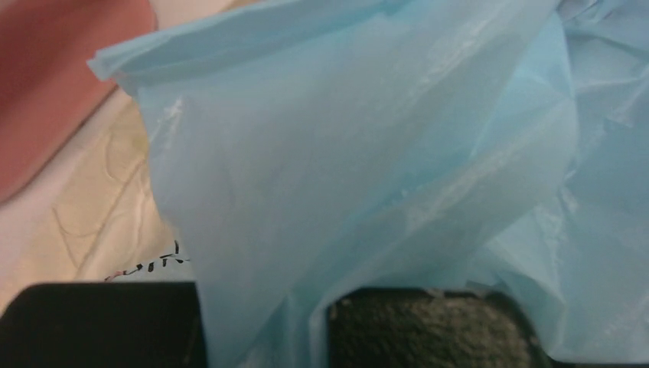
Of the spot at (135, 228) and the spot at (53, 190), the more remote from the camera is the spot at (53, 190).
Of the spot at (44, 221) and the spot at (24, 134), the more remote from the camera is the spot at (24, 134).
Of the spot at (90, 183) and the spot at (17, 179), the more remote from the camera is the spot at (17, 179).
